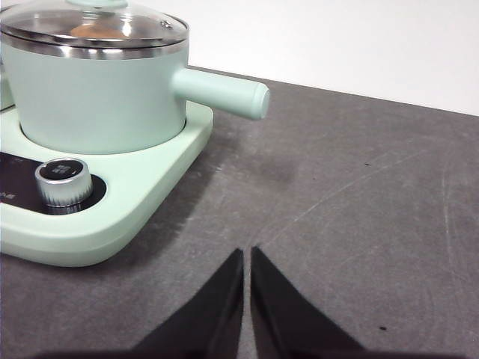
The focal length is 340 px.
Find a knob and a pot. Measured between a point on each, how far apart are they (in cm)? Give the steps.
Knob: pixel (63, 179), depth ≈ 22.4 cm
Pot: pixel (102, 82), depth ≈ 25.4 cm
Gap in the image plane ≈ 7.3 cm
Depth gap = 25.4 − 22.4 = 3.0 cm
Total distance = √(gap in the image plane² + depth gap²) = √(7.3² + 3.0²) = 7.9 cm
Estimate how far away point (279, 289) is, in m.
0.090
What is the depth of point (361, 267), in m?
0.289
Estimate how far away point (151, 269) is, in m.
0.262
